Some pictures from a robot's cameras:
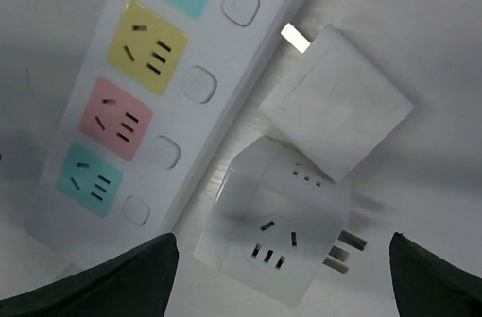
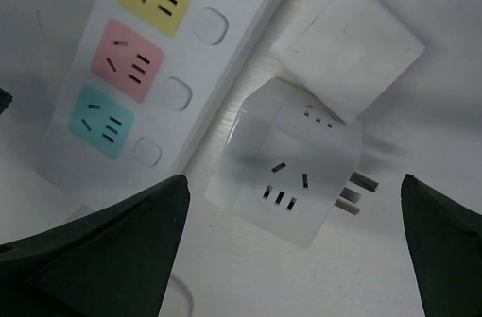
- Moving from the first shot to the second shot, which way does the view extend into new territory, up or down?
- down
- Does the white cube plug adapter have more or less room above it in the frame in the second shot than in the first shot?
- less
